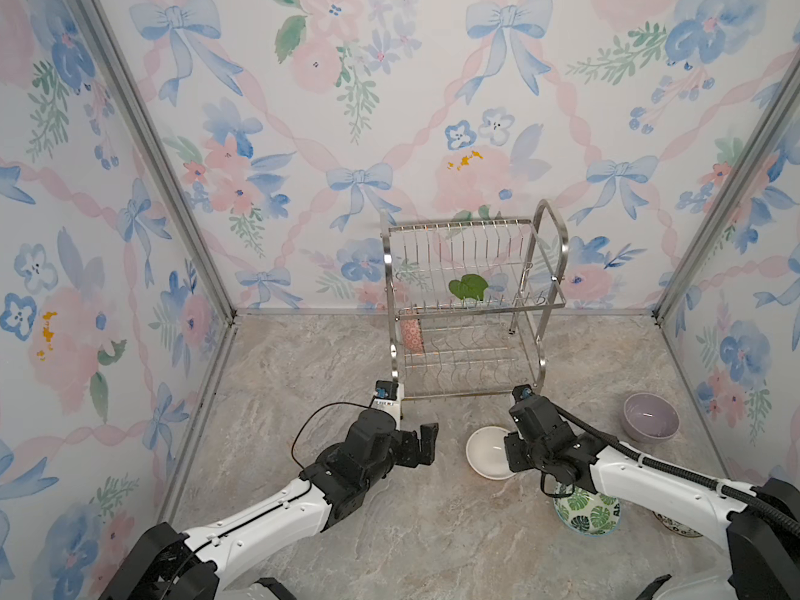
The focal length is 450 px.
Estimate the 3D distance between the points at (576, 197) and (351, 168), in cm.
50.4
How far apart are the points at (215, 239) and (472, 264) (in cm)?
62.6
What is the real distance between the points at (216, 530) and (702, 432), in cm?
101.3
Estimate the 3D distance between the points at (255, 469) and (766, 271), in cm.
112.5
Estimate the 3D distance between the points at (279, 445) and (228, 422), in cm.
14.4
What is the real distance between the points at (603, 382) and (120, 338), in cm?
102.8
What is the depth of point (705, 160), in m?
0.95
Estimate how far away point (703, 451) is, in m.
0.98
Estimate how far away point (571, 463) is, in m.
0.63
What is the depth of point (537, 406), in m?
0.69
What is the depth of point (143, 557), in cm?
43.7
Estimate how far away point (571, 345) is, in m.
1.17
